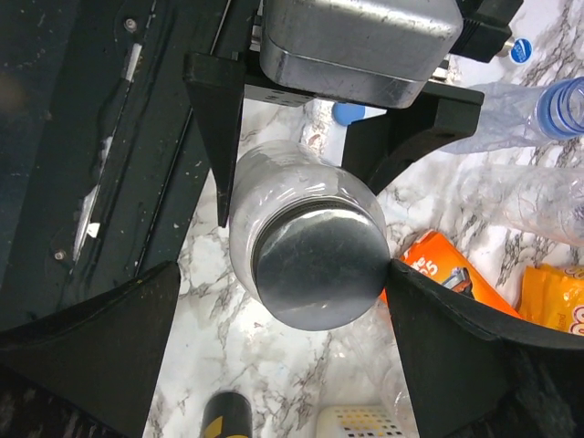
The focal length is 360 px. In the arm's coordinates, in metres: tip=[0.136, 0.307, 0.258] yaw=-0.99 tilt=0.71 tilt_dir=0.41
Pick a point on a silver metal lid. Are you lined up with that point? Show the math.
Silver metal lid: pixel (321, 255)
Spot straight below the gripper: (279, 268)
Gap right in the image ≈ 0.014 m
Gap up in the image ≈ 0.010 m
Image right, in the arm's axes = (cos(yaw), sin(yaw)) = (cos(-0.99), sin(-0.99)) = (0.549, -0.836)
Image up, in the arm's axes = (-sin(yaw), cos(yaw)) = (0.836, 0.549)
Move = gap right * image right + gap up * image up = 0.014 * (0.549, -0.836) + 0.010 * (0.836, 0.549) = (0.016, -0.006) m
Target = tip + move = (0.136, 0.307) + (0.016, -0.006) = (0.152, 0.301) m
Distance to move = sqrt(0.016^2 + (-0.006)^2) = 0.017 m
Lined up (within 0.02 m)? 0.017 < 0.02, so yes
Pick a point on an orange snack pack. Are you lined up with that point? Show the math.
Orange snack pack: pixel (432, 255)
Spot straight below the gripper: (279, 268)
Gap right in the image ≈ 0.196 m
Gap up in the image ≈ -0.065 m (measured in the arm's xy plane; from this camera angle, the point appears above the landing spot)
Image right, in the arm's axes = (cos(yaw), sin(yaw)) = (cos(-0.99), sin(-0.99)) = (0.549, -0.836)
Image up, in the arm's axes = (-sin(yaw), cos(yaw)) = (0.836, 0.549)
Move = gap right * image right + gap up * image up = 0.196 * (0.549, -0.836) + (-0.065) * (0.836, 0.549) = (0.053, -0.200) m
Target = tip + move = (0.136, 0.307) + (0.053, -0.200) = (0.189, 0.107) m
Distance to move = sqrt(0.053^2 + (-0.200)^2) = 0.207 m
Lined up (within 0.02 m)? 0.207 >= 0.02, so no
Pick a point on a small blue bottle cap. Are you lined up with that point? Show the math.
Small blue bottle cap: pixel (345, 113)
Spot straight below the gripper: (279, 268)
Gap right in the image ≈ 0.095 m
Gap up in the image ≈ 0.091 m
Image right, in the arm's axes = (cos(yaw), sin(yaw)) = (cos(-0.99), sin(-0.99)) = (0.549, -0.836)
Image up, in the arm's axes = (-sin(yaw), cos(yaw)) = (0.836, 0.549)
Move = gap right * image right + gap up * image up = 0.095 * (0.549, -0.836) + 0.091 * (0.836, 0.549) = (0.128, -0.029) m
Target = tip + move = (0.136, 0.307) + (0.128, -0.029) = (0.264, 0.278) m
Distance to move = sqrt(0.128^2 + (-0.029)^2) = 0.131 m
Lined up (within 0.02 m)? 0.131 >= 0.02, so no
